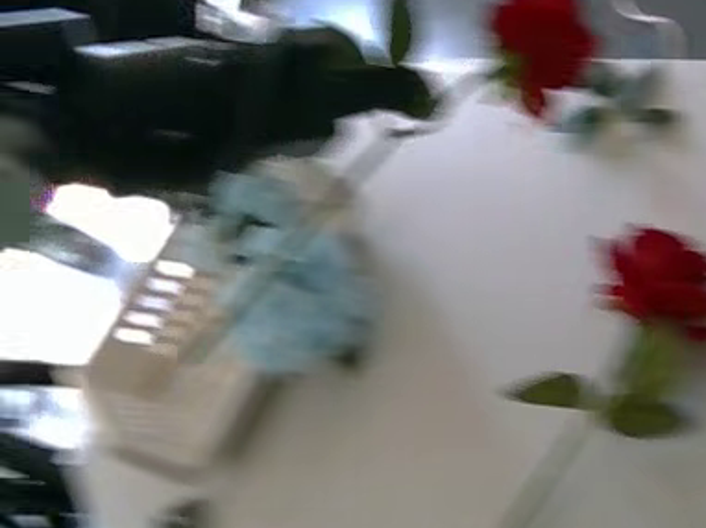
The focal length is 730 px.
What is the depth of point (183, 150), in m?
0.398
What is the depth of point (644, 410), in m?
0.474
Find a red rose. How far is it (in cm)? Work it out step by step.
Location: (549, 36)
Edges: (514, 55), (584, 25)
Apparent size = sqrt((584 - 514)**2 + (55 - 25)**2) = 76 px
Actual size ~ 4.5 cm
Distance from the camera = focal length * actual size / apparent size = 730 * 4.5 / 76 = 43.2 cm
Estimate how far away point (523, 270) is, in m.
0.622
